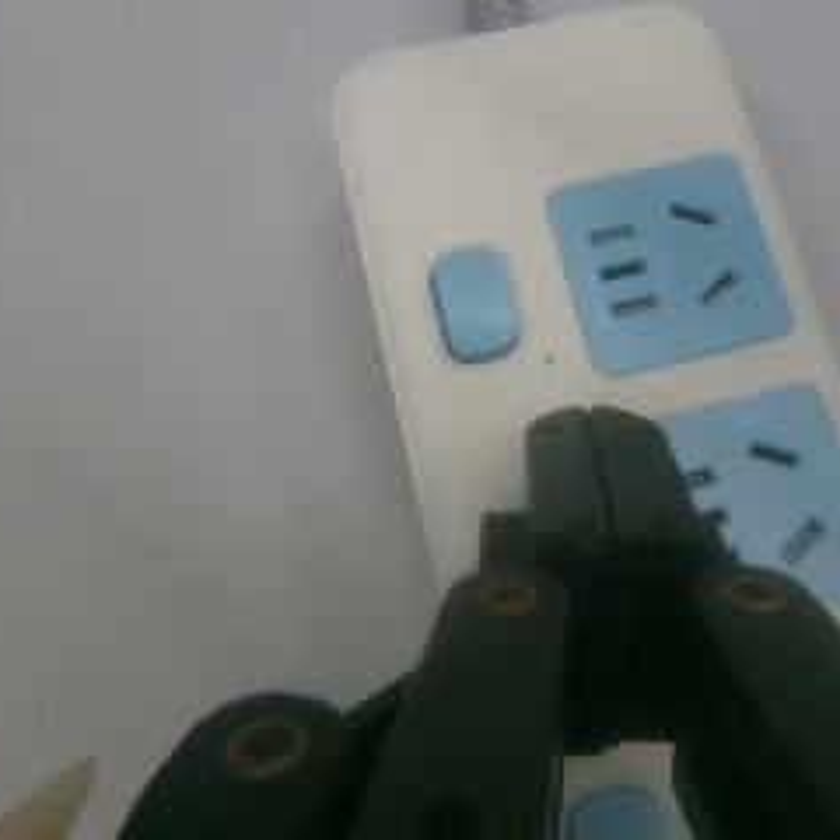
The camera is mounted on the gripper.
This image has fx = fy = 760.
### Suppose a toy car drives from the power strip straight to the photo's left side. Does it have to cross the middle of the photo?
Yes.

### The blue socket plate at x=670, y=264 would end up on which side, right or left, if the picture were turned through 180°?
Left.

